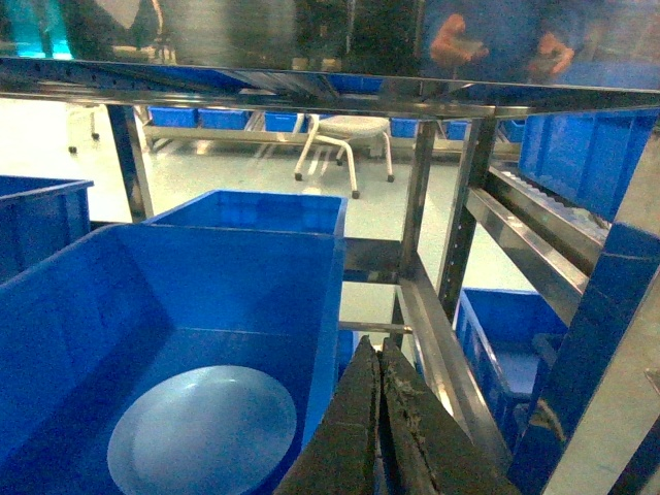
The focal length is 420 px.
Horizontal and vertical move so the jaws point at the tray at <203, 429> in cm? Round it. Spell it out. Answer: Left by sixteen centimetres and down by thirty-two centimetres.
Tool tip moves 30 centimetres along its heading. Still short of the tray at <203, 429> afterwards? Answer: Nope.
